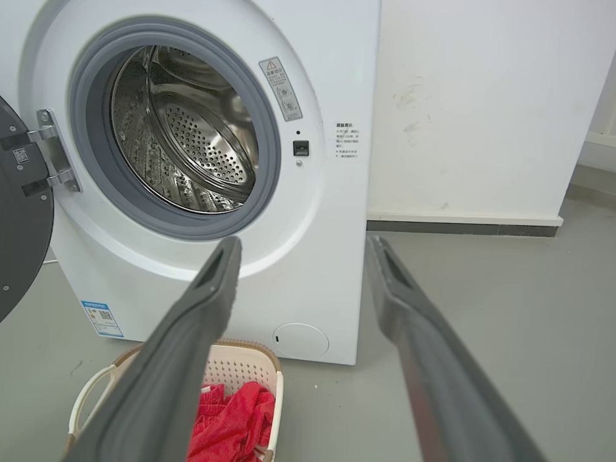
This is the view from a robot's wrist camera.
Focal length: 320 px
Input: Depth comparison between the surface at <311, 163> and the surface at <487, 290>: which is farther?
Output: The surface at <487, 290>
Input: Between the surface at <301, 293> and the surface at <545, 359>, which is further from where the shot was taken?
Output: The surface at <545, 359>
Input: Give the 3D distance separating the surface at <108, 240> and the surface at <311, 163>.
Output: Roughly 41.9 cm
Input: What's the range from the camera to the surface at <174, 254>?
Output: Roughly 58.9 cm
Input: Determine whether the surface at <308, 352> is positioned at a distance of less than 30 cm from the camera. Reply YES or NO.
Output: NO
